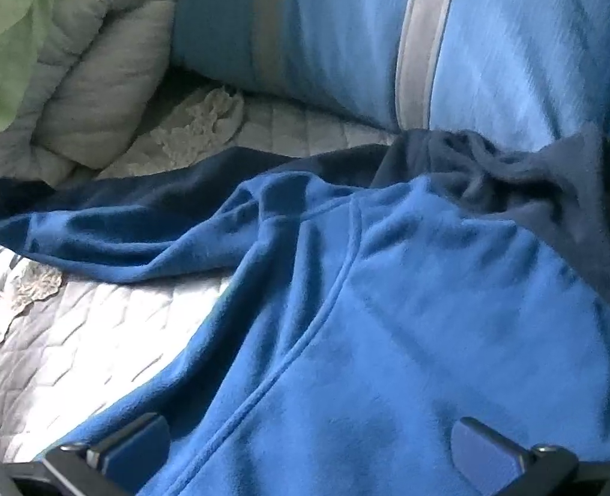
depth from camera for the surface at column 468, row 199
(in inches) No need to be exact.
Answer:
15
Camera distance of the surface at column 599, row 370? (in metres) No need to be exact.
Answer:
0.24
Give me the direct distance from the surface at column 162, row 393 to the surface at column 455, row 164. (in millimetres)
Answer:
316
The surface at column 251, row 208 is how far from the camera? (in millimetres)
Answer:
396
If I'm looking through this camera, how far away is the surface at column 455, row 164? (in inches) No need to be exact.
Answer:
16
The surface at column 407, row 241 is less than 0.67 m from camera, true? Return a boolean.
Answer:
true
